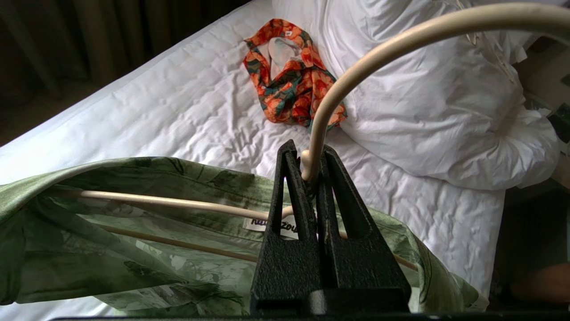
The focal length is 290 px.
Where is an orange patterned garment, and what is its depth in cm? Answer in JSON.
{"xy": [292, 75], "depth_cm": 82.2}
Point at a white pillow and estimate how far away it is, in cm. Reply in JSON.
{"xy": [427, 102], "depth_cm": 76.3}
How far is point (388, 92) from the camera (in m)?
0.786
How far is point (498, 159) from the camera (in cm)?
84.7
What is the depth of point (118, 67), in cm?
144.5
